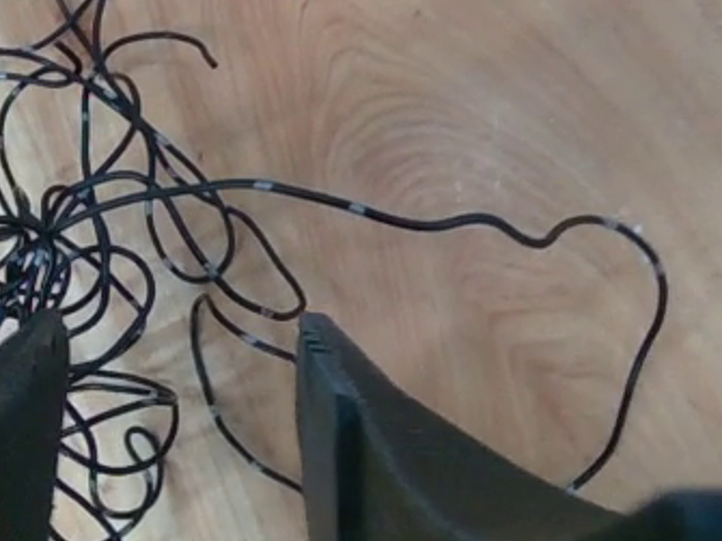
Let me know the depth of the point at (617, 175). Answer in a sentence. I'd estimate 17.9 cm.
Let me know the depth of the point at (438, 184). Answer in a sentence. I'd estimate 18.6 cm.
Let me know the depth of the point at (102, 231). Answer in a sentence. I'd estimate 19.9 cm.
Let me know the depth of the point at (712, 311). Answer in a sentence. I'd estimate 17.5 cm.
